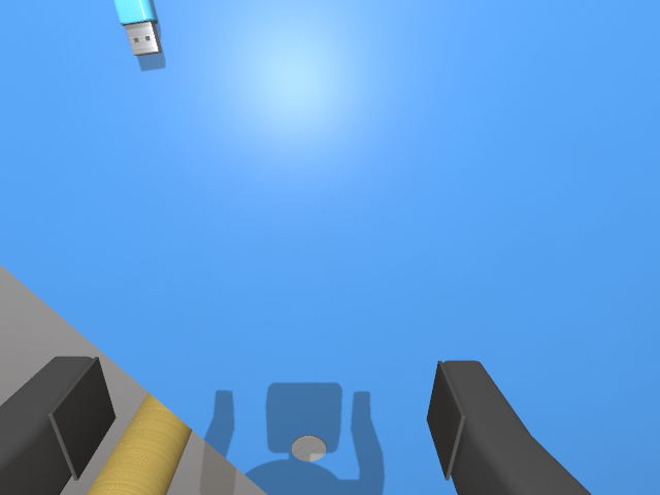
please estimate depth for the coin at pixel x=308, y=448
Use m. Close to 0.269 metres.
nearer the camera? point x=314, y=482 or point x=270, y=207 Pretty sure it's point x=270, y=207.
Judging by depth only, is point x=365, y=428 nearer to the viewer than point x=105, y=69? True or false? False.
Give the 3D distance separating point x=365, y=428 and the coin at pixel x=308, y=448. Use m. Roughly 0.045 metres.
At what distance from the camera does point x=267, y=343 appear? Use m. Depth: 0.236 metres.
